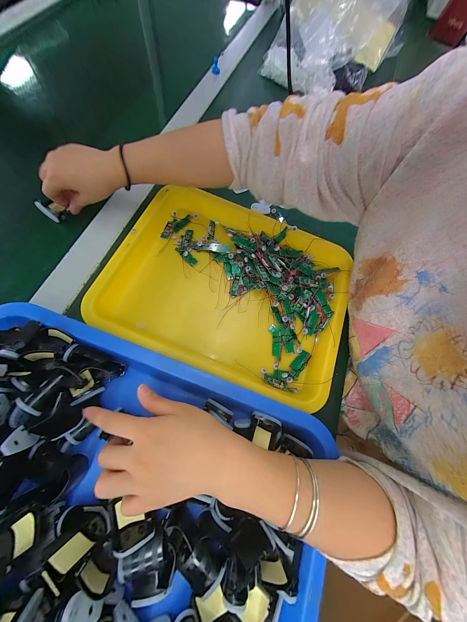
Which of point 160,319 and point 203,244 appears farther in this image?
point 203,244

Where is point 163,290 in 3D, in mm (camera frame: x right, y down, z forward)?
(-104, -31, 310)

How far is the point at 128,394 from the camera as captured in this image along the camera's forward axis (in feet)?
0.847

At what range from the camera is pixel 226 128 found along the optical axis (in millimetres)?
227

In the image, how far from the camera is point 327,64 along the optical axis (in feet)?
1.542

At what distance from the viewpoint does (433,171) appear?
16.5cm

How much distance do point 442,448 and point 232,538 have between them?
0.209m

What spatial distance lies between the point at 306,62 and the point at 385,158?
52.5cm

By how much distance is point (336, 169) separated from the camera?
0.662 ft

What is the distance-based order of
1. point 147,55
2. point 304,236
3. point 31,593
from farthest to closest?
point 147,55 → point 304,236 → point 31,593

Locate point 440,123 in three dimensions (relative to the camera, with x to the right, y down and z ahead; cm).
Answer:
(14.5, -13.1, 14.7)

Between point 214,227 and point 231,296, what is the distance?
130 millimetres

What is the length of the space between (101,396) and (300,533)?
24.4 centimetres

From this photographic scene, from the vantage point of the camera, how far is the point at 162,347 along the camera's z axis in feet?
0.839

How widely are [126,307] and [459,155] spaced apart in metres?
0.353

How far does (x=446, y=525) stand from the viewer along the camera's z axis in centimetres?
15.7

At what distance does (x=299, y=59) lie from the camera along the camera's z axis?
1.604 ft

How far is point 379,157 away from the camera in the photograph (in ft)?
0.588

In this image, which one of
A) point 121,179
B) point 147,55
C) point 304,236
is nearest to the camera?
point 121,179

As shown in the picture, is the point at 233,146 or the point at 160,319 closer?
the point at 233,146

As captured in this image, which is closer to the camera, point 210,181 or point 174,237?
point 210,181

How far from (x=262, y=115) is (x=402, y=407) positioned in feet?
1.083

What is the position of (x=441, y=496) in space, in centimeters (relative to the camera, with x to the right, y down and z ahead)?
(16.5, 14.7, 16.6)
